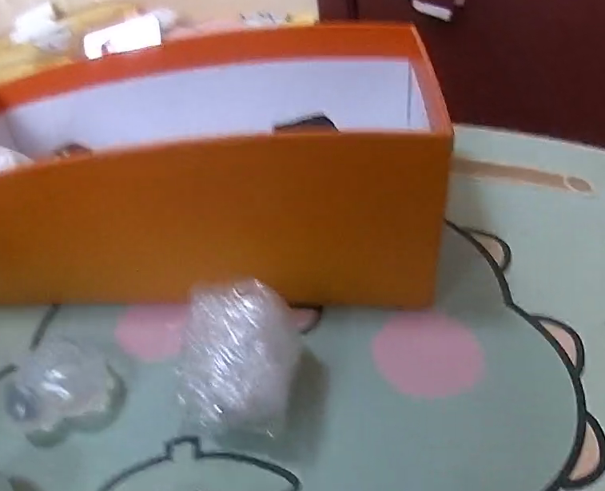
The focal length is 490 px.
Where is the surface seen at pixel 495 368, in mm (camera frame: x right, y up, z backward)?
(63, -37, -149)

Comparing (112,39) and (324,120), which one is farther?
(112,39)

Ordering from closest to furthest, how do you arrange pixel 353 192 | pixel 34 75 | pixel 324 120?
1. pixel 353 192
2. pixel 324 120
3. pixel 34 75

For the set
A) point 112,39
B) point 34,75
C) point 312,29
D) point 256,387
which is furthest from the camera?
point 112,39

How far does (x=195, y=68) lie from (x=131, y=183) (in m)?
0.13

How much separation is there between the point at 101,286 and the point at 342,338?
9.2 cm

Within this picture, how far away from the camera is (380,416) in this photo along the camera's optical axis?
0.14 m

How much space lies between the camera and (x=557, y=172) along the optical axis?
0.793ft

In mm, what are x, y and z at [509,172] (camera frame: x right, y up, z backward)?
(105, 43, -240)

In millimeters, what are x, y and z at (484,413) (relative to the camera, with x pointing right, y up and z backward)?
(56, -49, -136)

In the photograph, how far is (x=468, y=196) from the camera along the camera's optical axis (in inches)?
8.83

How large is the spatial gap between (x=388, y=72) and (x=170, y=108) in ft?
0.38

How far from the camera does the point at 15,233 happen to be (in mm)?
160

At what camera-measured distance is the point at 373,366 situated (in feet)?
0.50

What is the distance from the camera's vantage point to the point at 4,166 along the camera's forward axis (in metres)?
0.20

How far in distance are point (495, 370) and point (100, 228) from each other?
13.8cm

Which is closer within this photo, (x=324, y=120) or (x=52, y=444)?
(x=52, y=444)

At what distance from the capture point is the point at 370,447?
13.0 centimetres

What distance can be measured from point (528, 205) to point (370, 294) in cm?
10.5

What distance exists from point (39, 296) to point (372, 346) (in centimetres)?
13.5

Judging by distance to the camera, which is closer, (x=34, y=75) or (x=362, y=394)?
(x=362, y=394)

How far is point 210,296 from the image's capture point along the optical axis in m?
0.14

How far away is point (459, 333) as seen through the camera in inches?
6.34
